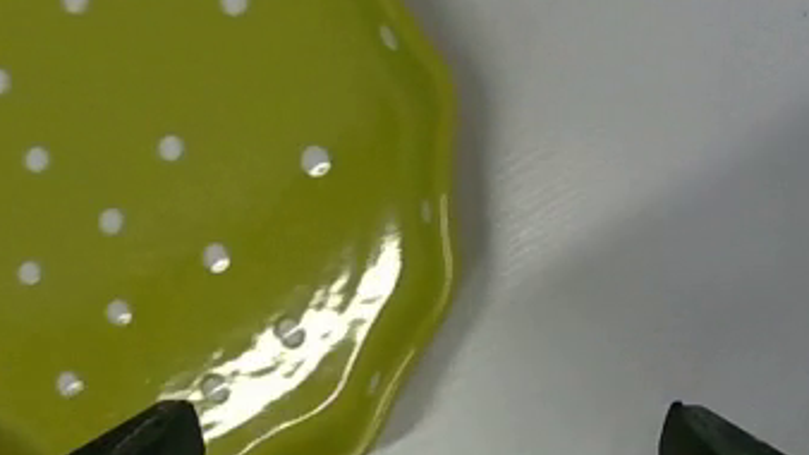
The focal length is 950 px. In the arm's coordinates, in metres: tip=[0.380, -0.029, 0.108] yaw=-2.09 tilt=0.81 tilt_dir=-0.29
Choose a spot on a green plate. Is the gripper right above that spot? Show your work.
Green plate: pixel (137, 101)
Where the gripper would land: (522, 338)
Offset right in the picture ~ -0.109 m
Offset up in the picture ~ 0.066 m
Picture right, in the arm's axes = (cos(yaw), sin(yaw)) = (cos(-2.09), sin(-2.09)) = (-0.496, -0.868)
Picture up, in the arm's axes = (-sin(yaw), cos(yaw)) = (0.868, -0.496)
Move = offset right * picture right + offset up * picture up = -0.109 * (-0.496, -0.868) + 0.066 * (0.868, -0.496) = (0.111, 0.062) m
New position = tip + move = (0.380, -0.029) + (0.111, 0.062) = (0.491, 0.033) m
Length of the move = sqrt(0.111**2 + 0.062**2) = 0.127 m
Lined up (within 0.02 m)? 0.127 >= 0.02, so no
